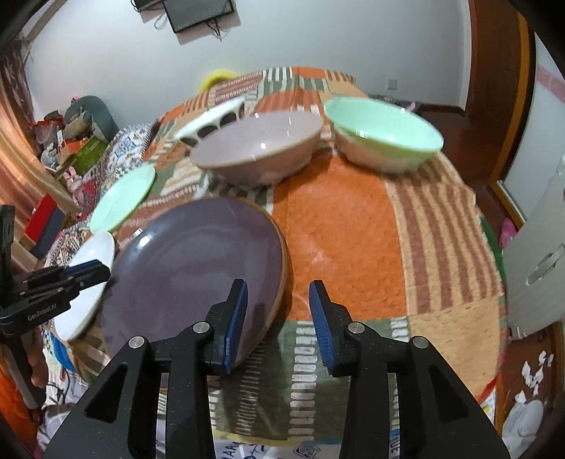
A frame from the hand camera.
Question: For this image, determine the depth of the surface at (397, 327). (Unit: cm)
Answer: About 13.4 cm

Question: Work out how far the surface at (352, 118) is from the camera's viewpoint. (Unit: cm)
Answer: About 24.8 cm

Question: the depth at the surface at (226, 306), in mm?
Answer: About 92 mm

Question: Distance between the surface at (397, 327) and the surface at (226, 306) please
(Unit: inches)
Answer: About 4.9 in

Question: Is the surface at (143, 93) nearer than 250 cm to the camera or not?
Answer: Yep

